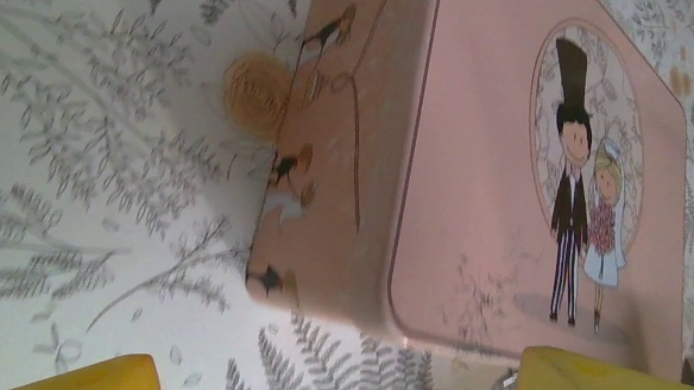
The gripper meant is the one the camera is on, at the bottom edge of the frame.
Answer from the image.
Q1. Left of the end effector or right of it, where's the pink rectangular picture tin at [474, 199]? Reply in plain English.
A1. Right, I think.

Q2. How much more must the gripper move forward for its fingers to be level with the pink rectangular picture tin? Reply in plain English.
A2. 69 mm in the pointing direction.

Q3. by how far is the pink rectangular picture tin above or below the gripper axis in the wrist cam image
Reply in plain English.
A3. Should be 7 mm up.

